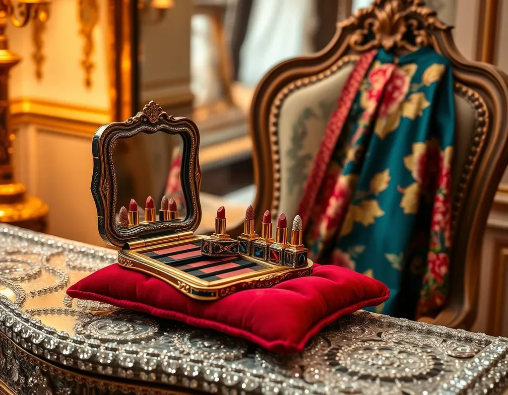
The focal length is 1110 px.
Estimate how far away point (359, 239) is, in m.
1.85
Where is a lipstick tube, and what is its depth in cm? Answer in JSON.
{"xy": [296, 246], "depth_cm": 140.3}
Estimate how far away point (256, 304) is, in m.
1.30
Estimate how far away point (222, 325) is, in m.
1.31
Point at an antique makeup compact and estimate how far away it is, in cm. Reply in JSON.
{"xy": [180, 213], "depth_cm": 155.1}
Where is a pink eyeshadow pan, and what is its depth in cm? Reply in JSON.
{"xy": [173, 249], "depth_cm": 147.0}
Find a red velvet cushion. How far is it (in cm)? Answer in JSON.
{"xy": [245, 309], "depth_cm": 130.3}
